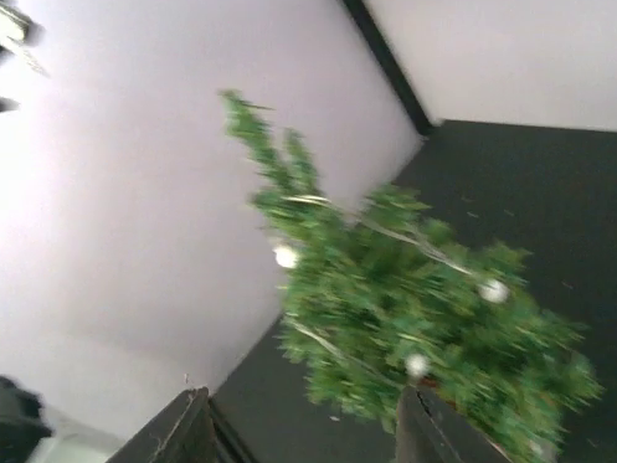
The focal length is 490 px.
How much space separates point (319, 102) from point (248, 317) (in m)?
0.433

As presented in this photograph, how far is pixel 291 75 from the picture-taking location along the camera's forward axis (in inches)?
34.38

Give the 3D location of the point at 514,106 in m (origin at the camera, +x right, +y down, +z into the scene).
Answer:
(0.353, -0.215, 0.846)

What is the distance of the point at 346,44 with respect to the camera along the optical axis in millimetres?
922

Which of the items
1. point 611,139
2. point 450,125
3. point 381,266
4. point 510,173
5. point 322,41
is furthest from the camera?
point 450,125

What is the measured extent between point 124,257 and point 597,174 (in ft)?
2.403

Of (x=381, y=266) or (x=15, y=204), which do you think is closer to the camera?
(x=381, y=266)

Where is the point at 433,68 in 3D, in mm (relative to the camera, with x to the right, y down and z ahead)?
(231, -300, 909)

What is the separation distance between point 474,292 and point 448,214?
51.5 cm

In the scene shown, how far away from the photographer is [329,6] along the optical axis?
34.78 inches

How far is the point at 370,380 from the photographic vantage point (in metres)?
0.332

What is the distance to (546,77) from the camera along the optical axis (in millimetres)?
751

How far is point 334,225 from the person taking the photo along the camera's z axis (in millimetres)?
299

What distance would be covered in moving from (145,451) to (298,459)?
0.685 meters

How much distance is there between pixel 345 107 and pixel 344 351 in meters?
0.702

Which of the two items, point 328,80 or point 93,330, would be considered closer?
point 93,330

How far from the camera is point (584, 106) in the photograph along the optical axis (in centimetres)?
74.7

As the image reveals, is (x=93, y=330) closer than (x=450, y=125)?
Yes

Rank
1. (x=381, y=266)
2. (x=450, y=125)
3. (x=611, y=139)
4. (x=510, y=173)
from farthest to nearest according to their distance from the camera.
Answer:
(x=450, y=125)
(x=510, y=173)
(x=611, y=139)
(x=381, y=266)

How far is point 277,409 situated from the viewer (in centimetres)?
76.6

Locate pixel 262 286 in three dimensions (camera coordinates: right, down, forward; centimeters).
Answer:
(-9.0, 10.6, 94.3)

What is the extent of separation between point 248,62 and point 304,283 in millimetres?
616

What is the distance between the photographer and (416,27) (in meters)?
0.857
